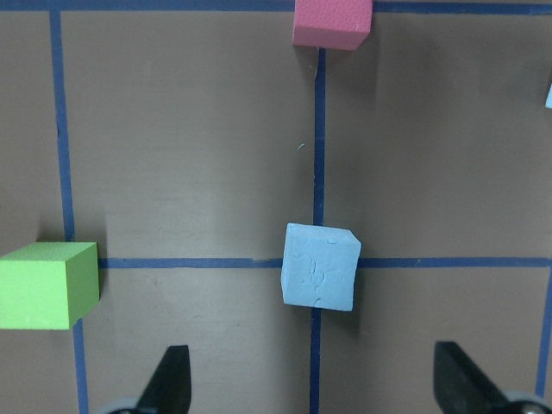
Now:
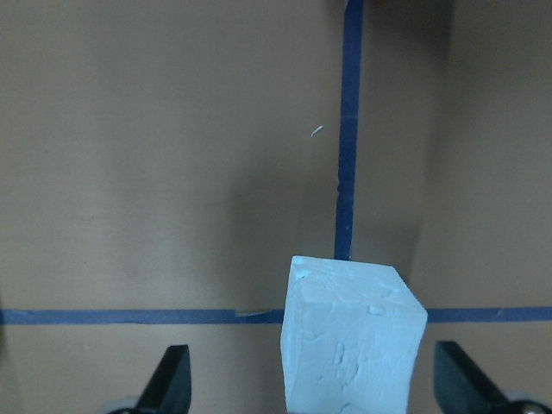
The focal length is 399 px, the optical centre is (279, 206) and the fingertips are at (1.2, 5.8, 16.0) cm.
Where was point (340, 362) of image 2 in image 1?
[313, 272]
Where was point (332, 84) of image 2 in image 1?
[309, 119]
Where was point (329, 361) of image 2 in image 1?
[307, 271]
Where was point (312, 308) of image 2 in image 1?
[297, 239]
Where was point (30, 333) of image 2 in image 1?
[124, 274]
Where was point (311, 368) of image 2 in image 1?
[297, 276]
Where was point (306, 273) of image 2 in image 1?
[295, 228]
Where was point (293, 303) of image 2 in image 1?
[287, 241]
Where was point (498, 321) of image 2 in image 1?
[419, 266]
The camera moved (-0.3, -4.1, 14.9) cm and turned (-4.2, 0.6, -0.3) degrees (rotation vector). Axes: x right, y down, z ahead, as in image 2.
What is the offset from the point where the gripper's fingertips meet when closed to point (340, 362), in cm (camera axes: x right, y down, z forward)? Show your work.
Same point in image 1: (313, 272)
Lens distortion: small
Corrected for the turn = (313, 272) rotated by (4.2, -0.6, 0.3) degrees = (308, 242)
Disparity in y = 242 − 362 = -120 px
Pixels from centre = 242 − 206 = 36 px
Depth = (focal length × move down − pixels from centre × move ahead) ÷ disparity = (399 × (-4.1) − 36 × 14.9) ÷ (-120) = (-1635.9 − 536.4) ÷ (-120) = -2172.3 ÷ (-120) = 18.1 cm
Right of the camera = (x − centre x) × depth ÷ focal length = (340 − 279) × 18.1 ÷ 399 = 2.8 cm
Down from the camera = (y − centre y) × depth ÷ focal length = (362 − 206) × 18.1 ÷ 399 = 7.1 cm
Offset = (right, down, depth) − fingertips = (2.8, 7.1, 18.1) − (1.2, 5.8, 16.0) = (1.6, 1.3, 2.1) cm
Between the fingers? no
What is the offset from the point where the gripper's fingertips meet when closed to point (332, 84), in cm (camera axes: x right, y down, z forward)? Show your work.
Same point in image 1: (309, 119)
Lens distortion: small
Corrected for the turn = (309, 119) rotated by (4.2, -0.6, 0.3) degrees = (306, 88)
Disparity in x = 306 − 332 = -26 px
Pixels from centre = 306 − 279 = 27 px
Depth = (focal length × move right − pixels from centre × move ahead) ÷ disparity = (399 × (-0.3) − 27 × 14.9) ÷ (-26) = (-119.7 − 402.3) ÷ (-26) = -522 ÷ (-26) = 20.1 cm
Right of the camera = (x − centre x) × depth ÷ focal length = (332 − 279) × 20.1 ÷ 399 = 2.7 cm
Down from the camera = (y − centre y) × depth ÷ focal length = (84 − 206) × 20.1 ÷ 399 = -6.1 cm
Offset = (right, down, depth) − fingertips = (2.7, -6.1, 20.1) − (1.2, 5.8, 16.0) = (1.5, -11.9, 4.1) cm
Between the fingers? no
